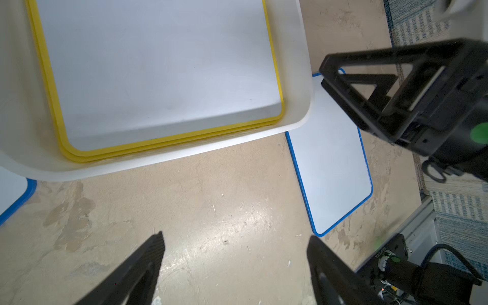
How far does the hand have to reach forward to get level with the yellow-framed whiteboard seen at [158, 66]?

7.6 inches forward.

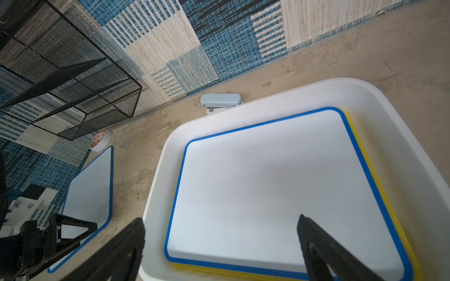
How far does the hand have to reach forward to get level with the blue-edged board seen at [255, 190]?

5.1 inches forward.

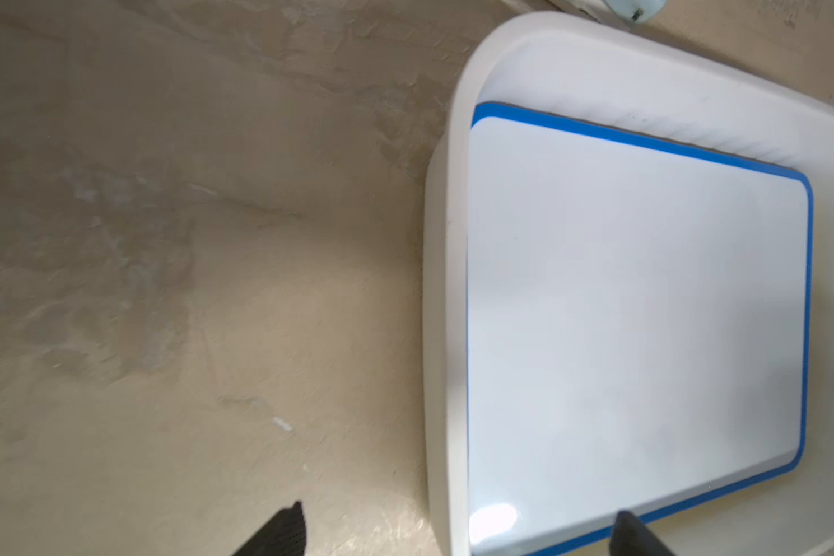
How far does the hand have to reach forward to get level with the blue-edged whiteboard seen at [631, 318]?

5.5 inches forward.

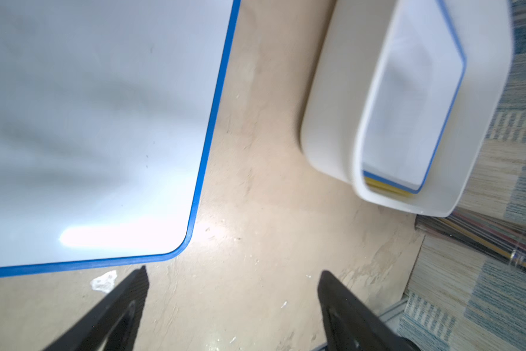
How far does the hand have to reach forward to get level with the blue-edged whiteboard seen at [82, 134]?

2.1 inches forward.

